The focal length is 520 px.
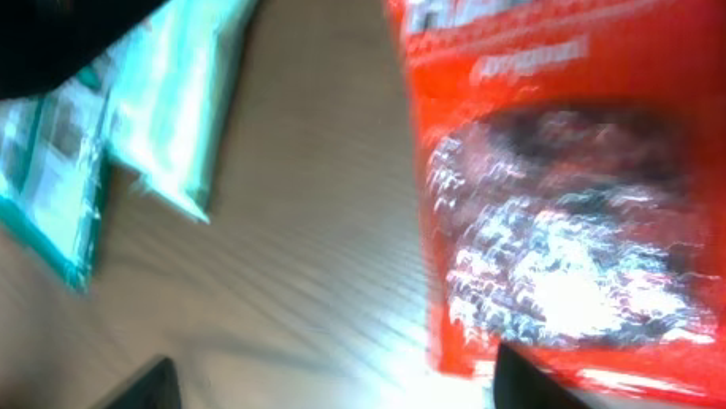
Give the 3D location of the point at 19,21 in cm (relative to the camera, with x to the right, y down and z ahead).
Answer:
(-5.6, -3.0, 7.9)

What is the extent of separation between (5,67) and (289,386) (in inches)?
8.03

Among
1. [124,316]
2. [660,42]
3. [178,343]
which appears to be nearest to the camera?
[660,42]

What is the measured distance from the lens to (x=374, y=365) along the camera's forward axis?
22.6 cm

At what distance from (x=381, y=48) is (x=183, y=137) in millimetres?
104

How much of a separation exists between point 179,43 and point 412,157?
123 mm

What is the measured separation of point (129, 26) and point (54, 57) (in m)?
0.01

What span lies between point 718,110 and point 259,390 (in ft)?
0.73

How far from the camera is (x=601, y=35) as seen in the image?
0.16 meters

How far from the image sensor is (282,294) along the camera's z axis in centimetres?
24.8

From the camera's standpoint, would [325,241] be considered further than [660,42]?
Yes

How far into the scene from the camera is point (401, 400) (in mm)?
222

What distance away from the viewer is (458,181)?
18.6 centimetres

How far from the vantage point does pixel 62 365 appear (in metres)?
0.34

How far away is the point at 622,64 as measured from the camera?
16.1cm

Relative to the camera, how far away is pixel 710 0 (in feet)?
0.51

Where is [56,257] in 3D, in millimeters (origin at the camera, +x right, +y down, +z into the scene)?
(-198, 34, 317)

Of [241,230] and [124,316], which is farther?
[124,316]

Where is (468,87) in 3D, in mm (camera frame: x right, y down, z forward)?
(36, -40, 180)

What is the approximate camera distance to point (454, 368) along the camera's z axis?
0.683ft

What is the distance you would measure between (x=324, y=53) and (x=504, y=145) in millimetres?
96

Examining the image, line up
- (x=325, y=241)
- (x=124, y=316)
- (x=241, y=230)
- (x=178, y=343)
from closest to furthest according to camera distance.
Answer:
1. (x=325, y=241)
2. (x=241, y=230)
3. (x=178, y=343)
4. (x=124, y=316)

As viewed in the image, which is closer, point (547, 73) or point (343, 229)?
point (547, 73)
